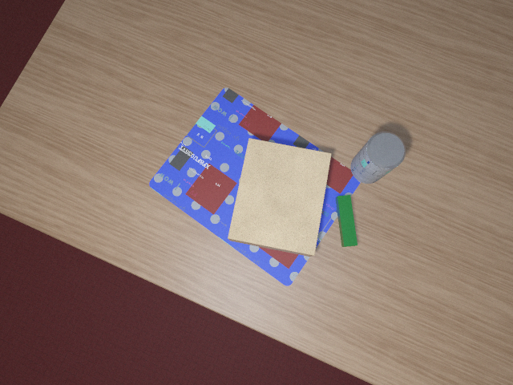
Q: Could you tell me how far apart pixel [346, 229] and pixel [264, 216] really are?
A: 16.2 centimeters
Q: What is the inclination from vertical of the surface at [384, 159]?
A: 90°
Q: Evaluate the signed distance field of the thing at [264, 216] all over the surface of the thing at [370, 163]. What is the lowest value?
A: 4.9 centimeters
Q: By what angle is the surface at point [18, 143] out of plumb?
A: 90°
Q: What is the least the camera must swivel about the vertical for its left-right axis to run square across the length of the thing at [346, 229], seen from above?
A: 3°
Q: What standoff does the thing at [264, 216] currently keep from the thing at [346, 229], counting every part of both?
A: 3.0 centimeters
